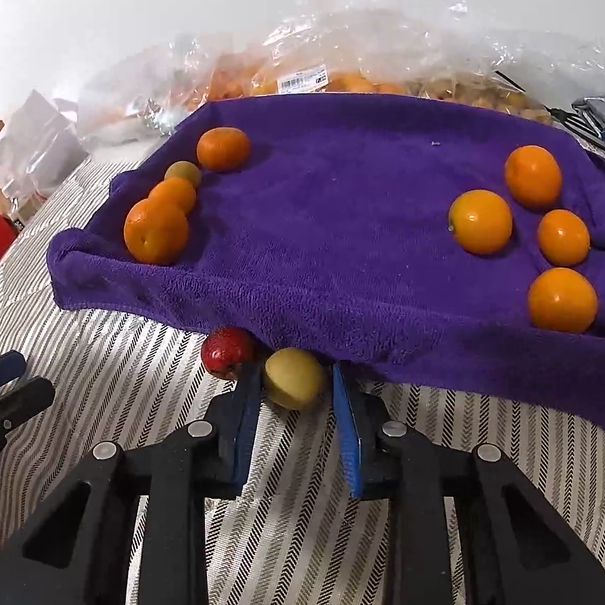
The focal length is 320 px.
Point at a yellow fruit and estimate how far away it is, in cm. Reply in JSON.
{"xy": [294, 378], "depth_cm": 11.1}
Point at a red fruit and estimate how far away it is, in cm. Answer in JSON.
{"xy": [227, 353], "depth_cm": 12.1}
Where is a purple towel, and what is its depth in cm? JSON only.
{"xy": [342, 247], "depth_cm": 16.4}
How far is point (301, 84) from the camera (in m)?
0.28
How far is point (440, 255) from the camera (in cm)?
15.1
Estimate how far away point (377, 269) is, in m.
0.15
